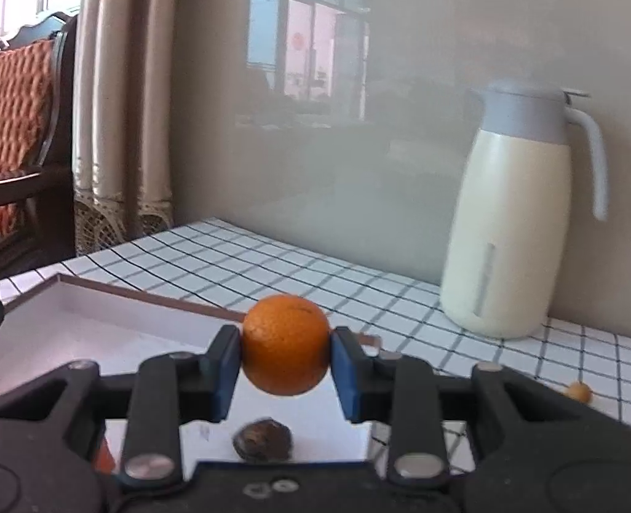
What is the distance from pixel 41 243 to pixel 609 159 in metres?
0.996

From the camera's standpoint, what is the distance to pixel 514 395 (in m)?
0.083

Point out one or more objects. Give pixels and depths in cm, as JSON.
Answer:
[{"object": "dark wrinkly fruit", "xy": [263, 440], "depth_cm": 29.1}, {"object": "cream thermos jug", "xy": [513, 227], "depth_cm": 43.9}, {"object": "shallow white tray", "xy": [125, 320], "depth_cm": 42.8}]

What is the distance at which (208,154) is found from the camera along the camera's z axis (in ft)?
2.611

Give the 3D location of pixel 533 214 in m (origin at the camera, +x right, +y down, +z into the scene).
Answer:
(0.224, -0.040, 0.431)

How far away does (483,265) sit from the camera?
461 mm

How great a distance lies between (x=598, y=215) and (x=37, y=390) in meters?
0.492

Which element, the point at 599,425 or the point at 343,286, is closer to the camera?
the point at 599,425

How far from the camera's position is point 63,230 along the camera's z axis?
2.767ft

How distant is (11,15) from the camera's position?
1411 mm

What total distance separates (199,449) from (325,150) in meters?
0.483

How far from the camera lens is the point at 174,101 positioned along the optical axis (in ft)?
2.660

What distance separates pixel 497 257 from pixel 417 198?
18.5cm

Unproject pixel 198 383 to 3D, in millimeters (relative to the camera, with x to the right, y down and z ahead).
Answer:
(-25, 28, 95)

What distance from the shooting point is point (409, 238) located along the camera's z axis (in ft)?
2.068

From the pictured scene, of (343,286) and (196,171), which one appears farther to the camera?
(196,171)

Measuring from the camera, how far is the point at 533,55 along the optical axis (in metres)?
0.479

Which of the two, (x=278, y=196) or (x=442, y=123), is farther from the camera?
(x=278, y=196)
